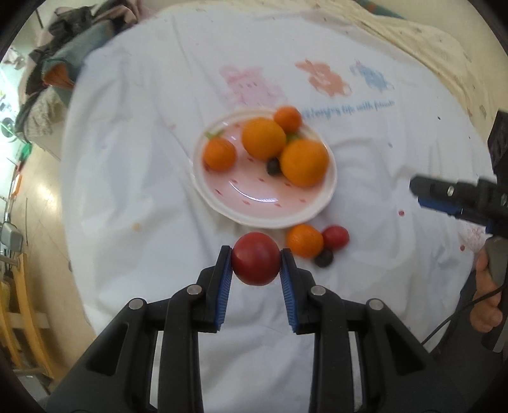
- So how far away from us is the red tomato at <256, 254> in this picture (cm)? Just the number.
= 10.3
- So how far away from us is the plate in this picture (cm)? Just the number.
= 25.1
- So how far away from us is the orange at <263, 139> in this picture (cm)? Just the number.
= 23.9
- So how far away from us is the white cloth in this picture (cm)? Just the number.
= 20.3
- Before I pick it up, is the orange at <263, 139> wider than 10 centimetres? (yes/no)
= No
- How much jaw opening does the red tomato at <256, 254> require (cm)? Just the number.
= 2.8
